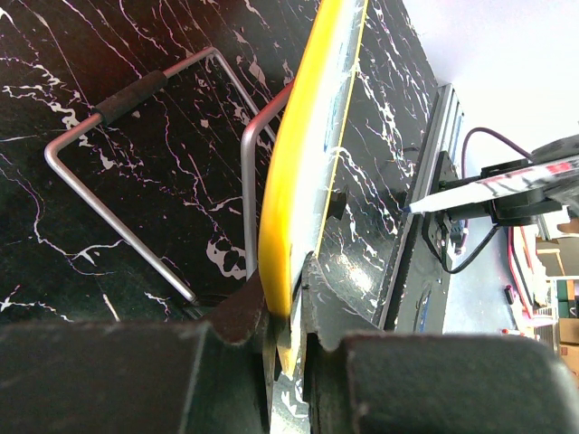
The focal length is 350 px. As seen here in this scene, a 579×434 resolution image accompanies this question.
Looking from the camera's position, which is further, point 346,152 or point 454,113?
point 454,113

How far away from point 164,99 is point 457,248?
0.519 meters

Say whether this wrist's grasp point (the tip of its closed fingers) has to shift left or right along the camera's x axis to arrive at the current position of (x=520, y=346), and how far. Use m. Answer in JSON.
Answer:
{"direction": "right", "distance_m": 0.024}

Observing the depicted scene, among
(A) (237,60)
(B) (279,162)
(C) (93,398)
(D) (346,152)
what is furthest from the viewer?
(D) (346,152)

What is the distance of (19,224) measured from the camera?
0.160 metres

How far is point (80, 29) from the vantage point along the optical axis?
19.4 centimetres

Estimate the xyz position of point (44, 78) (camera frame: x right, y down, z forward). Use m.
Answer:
(-0.125, -0.072, 0.177)

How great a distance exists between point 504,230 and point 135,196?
0.898 meters

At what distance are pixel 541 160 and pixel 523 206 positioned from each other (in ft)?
1.115

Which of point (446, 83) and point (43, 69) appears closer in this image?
point (43, 69)

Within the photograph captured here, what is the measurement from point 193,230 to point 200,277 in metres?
0.030

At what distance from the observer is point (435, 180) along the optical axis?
53.3 centimetres

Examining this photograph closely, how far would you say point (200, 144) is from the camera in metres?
0.241

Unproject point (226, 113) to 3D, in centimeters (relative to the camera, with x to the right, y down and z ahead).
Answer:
(-4.8, -8.0, 26.2)

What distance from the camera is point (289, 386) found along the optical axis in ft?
0.876

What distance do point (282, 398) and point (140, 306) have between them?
5.21 inches

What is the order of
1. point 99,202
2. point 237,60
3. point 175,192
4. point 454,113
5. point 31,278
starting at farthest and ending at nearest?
point 454,113
point 237,60
point 175,192
point 99,202
point 31,278

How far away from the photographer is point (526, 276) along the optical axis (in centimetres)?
93.0

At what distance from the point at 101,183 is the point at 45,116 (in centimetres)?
4.1

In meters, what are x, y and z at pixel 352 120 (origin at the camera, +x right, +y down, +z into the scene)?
(0.070, -0.113, 0.399)

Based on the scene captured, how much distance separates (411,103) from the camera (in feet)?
1.784

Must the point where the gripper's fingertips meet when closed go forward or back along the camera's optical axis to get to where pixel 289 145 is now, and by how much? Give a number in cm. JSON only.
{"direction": "back", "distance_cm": 8.7}

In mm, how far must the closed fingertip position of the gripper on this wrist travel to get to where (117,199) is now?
109

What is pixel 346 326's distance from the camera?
3.34 inches

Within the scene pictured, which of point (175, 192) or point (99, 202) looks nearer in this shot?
point (99, 202)

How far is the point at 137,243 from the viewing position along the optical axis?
0.651 feet

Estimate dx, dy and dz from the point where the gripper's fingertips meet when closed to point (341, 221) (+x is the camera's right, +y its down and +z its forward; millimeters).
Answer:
(53, -19, 204)
